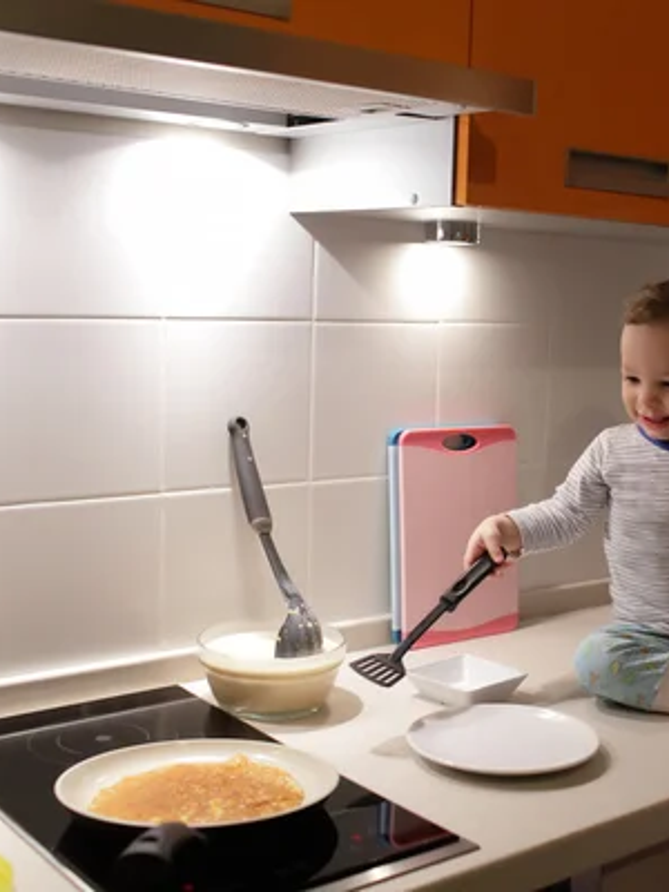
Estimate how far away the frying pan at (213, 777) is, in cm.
115.9
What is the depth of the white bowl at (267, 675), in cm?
131.3
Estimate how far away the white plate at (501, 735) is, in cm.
127.6
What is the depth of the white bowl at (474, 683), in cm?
142.2
